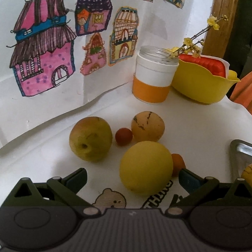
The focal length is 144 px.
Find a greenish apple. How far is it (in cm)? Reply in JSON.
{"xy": [90, 138], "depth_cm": 14.5}
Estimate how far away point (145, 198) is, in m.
0.15
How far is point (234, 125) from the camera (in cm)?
29.5
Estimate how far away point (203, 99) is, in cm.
31.2
